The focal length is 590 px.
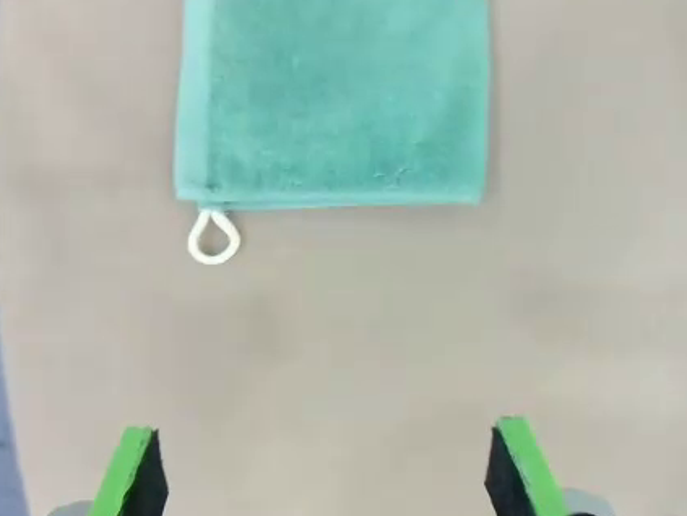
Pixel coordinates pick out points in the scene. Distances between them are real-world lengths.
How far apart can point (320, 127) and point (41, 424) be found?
10.35 inches

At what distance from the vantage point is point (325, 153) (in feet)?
1.055

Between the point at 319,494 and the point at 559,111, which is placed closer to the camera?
the point at 559,111

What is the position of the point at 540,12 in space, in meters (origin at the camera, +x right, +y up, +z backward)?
(0.115, 0.144, -0.311)

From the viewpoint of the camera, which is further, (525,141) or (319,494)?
(319,494)

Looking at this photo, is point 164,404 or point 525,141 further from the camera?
point 164,404

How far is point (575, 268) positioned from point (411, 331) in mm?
102

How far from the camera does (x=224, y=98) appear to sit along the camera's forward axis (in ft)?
1.049

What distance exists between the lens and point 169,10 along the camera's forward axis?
0.320 m

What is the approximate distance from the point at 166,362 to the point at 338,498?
13.4 centimetres

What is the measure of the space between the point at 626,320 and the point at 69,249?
0.340 meters

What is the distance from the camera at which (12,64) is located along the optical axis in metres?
0.327

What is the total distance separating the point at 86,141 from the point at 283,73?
0.413 feet

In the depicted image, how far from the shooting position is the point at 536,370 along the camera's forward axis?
0.329m

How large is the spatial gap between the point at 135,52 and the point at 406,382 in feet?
0.827

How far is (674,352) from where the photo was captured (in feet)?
1.064

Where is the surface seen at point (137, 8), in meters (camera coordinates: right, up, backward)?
(-0.124, 0.152, -0.320)

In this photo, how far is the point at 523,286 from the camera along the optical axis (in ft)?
1.067

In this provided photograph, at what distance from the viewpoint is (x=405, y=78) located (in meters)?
0.317

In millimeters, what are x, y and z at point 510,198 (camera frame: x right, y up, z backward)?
(94, 34, -322)

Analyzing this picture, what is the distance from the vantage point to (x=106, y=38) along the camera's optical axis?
0.323 metres
